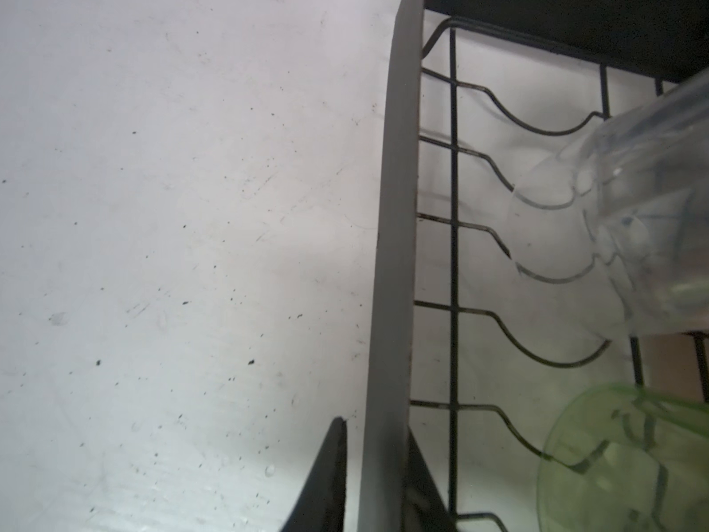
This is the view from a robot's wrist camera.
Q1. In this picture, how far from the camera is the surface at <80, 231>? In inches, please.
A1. about 5.3 in

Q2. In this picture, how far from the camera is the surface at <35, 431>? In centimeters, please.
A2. about 11.9 cm

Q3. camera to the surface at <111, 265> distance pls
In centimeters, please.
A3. about 13.3 cm

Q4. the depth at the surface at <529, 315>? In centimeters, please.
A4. about 14.7 cm

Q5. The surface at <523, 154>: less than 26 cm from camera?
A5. yes

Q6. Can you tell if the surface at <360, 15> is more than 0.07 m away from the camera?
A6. yes

